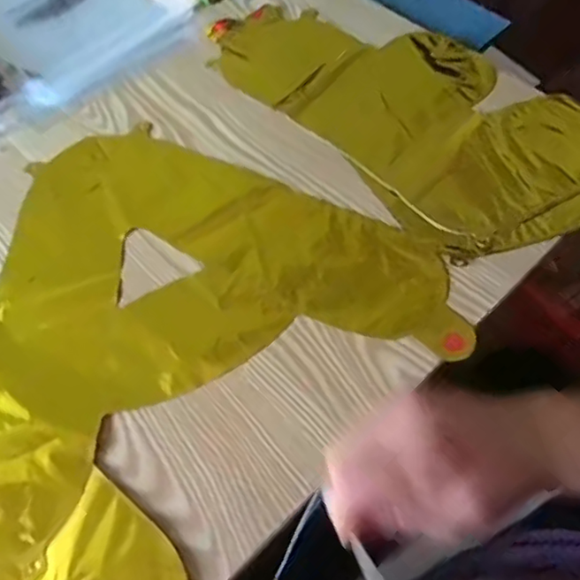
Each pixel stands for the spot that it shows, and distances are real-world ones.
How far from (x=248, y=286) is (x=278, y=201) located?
88 millimetres

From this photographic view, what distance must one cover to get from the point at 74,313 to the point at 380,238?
0.257 m

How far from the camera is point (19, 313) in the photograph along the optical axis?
0.489 meters

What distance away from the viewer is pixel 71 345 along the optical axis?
1.545 ft

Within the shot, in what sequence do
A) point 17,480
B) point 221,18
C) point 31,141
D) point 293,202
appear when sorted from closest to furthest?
1. point 17,480
2. point 293,202
3. point 31,141
4. point 221,18

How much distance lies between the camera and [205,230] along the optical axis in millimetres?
515

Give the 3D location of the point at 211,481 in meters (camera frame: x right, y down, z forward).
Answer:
(-0.053, 0.130, 0.405)

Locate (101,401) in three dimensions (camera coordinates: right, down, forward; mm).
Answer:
(-139, 82, 444)

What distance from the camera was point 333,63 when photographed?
0.620m

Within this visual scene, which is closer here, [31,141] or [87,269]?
[87,269]

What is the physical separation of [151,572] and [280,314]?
7.84 inches

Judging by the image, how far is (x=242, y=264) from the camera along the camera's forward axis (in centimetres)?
49.6

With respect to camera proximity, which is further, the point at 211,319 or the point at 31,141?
the point at 31,141

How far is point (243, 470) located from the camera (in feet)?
1.337

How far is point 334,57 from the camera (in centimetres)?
61.8

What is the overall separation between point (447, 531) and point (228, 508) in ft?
0.574

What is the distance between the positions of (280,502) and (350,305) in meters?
0.158

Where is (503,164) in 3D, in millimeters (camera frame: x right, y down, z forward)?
(189, -111, 517)

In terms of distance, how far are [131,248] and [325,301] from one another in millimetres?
174

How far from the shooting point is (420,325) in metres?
0.453

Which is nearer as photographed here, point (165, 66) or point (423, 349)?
point (423, 349)

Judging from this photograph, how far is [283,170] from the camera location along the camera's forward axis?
1.788 ft

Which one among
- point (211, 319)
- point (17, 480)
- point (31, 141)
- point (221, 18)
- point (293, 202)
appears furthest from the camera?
point (221, 18)
